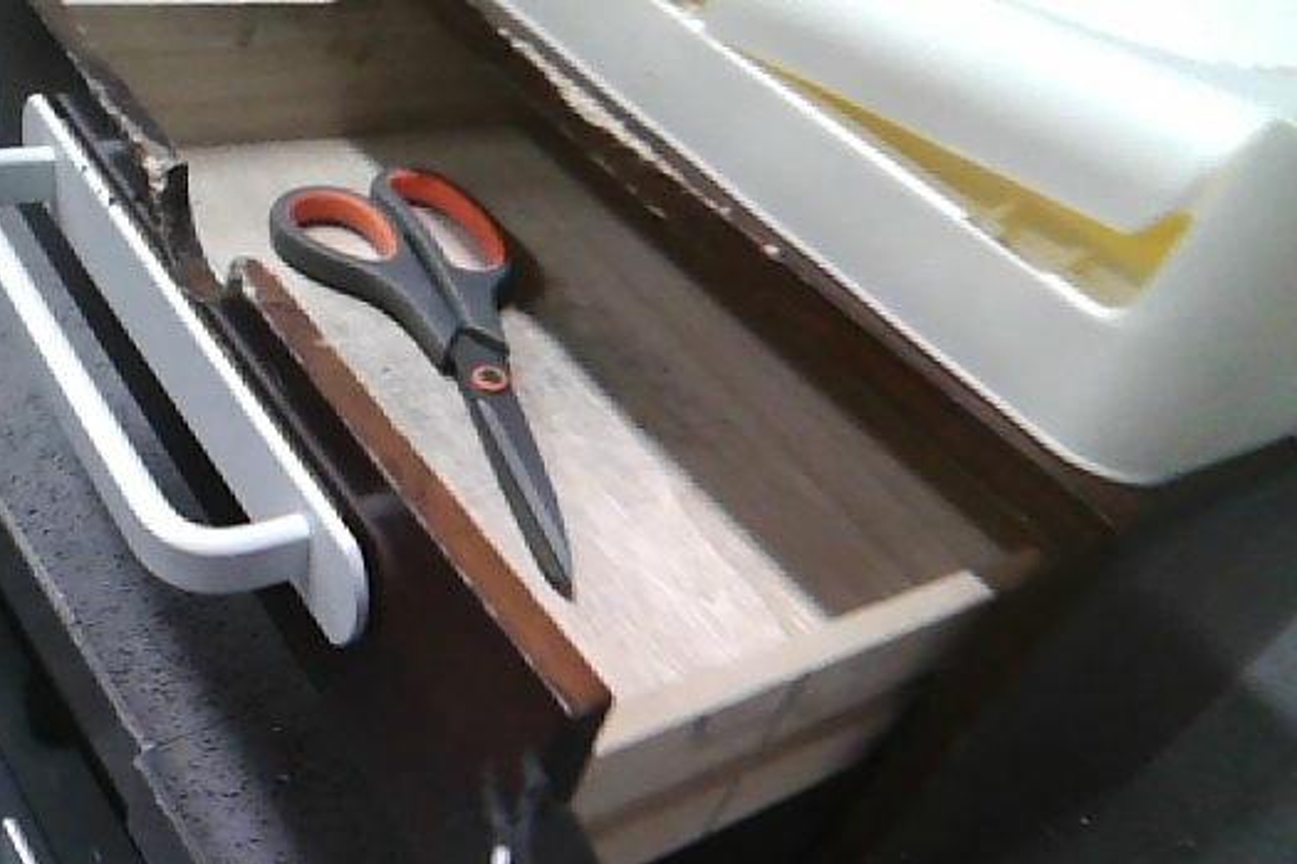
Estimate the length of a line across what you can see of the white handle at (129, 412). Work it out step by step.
True size ≈ 3.7 cm
Opposite edges: (77, 450), (221, 349)
Size in pixels = sqrt((221 - 77)^2 + (450 - 349)^2) = 176 px
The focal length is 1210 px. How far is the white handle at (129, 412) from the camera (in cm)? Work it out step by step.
Depth = focal length * true size / size in pixels = 1210 * 3.7 / 176 = 25.4 cm
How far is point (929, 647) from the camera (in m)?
0.263
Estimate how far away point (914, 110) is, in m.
0.260
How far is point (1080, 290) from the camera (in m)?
0.243
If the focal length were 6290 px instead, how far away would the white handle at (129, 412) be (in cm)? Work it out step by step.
Depth = focal length * true size / size in pixels = 6290 * 3.7 / 176 = 132.2 cm
